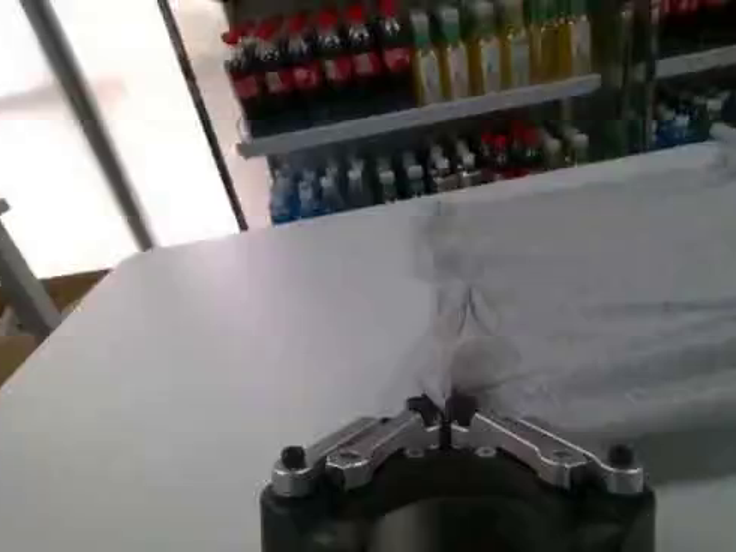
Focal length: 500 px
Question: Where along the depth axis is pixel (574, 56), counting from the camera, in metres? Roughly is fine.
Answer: Roughly 1.1 m.

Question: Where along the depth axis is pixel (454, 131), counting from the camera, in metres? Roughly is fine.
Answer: Roughly 1.4 m.

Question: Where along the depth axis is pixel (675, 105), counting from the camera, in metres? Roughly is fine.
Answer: Roughly 1.3 m.

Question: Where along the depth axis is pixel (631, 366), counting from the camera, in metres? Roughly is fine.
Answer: Roughly 0.2 m.

